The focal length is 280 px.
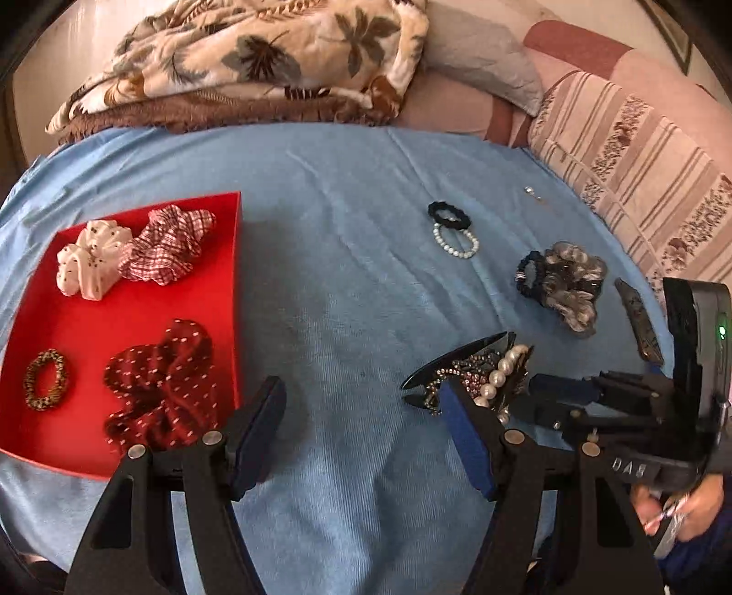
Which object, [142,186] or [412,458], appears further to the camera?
[142,186]

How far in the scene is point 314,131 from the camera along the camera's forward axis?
0.419m

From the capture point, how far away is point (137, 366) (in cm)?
12.3

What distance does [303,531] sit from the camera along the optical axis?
0.385ft

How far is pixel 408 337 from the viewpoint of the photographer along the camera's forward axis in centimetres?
21.0

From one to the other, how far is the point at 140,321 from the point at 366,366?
178 millimetres

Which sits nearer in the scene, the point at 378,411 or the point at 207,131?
the point at 378,411

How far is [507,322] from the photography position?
23.7 centimetres

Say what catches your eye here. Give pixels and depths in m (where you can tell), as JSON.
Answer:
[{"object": "dark red dotted scrunchie", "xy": [165, 384], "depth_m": 0.116}, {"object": "white scrunchie", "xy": [89, 263]}, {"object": "leopard band", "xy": [46, 377]}, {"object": "dark flat clip", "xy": [638, 320]}, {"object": "checked scrunchie", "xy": [167, 244], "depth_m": 0.181}, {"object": "folded leaf-print blanket", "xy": [256, 60]}]

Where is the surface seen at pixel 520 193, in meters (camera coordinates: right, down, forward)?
(0.280, -0.202, 0.418)

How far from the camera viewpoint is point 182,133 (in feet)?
1.219

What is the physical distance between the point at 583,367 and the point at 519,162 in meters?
0.539

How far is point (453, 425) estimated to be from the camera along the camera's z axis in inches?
3.78

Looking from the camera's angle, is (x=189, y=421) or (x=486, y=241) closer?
(x=189, y=421)

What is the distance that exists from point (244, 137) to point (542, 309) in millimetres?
494

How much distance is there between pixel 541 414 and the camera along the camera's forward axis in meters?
0.141

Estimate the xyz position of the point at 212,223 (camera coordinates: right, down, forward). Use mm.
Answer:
(-130, -72, 210)

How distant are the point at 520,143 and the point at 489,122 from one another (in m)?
0.138
